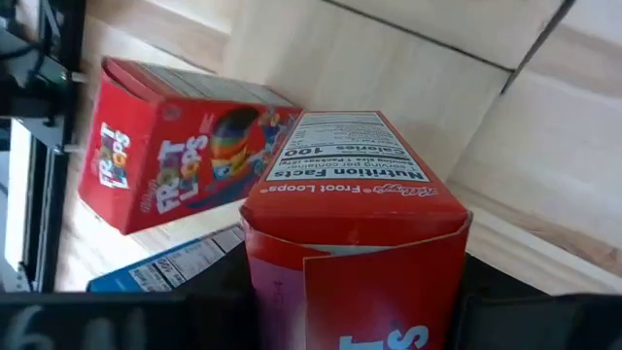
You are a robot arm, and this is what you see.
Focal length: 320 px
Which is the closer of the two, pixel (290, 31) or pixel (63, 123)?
Pixel (290, 31).
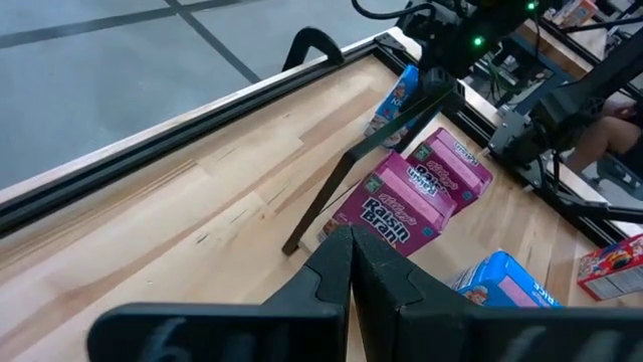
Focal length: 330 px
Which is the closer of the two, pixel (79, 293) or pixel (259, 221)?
Pixel (79, 293).
